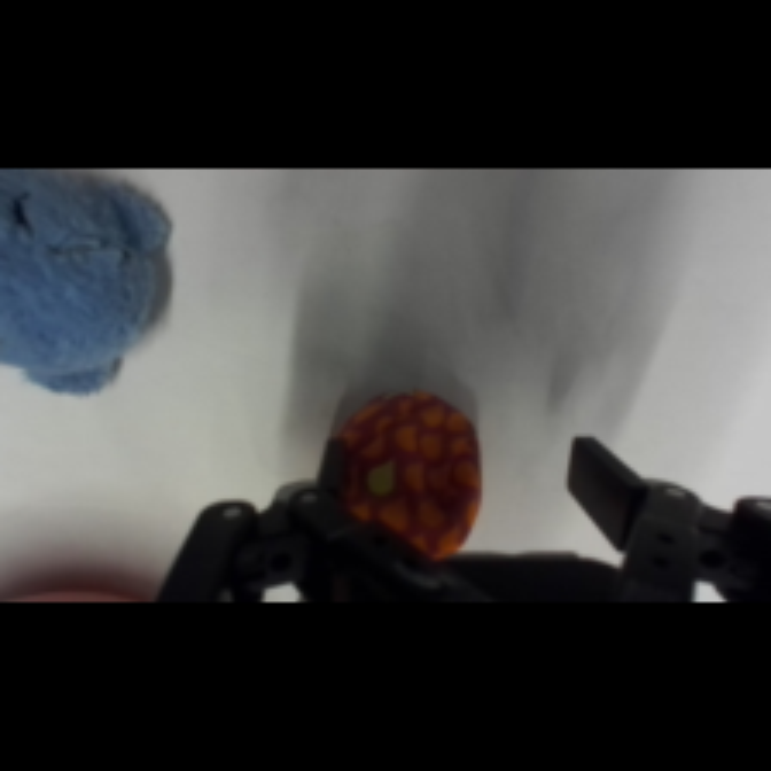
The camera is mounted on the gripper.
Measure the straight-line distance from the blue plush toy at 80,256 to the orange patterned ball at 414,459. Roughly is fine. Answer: Close to 123 mm.
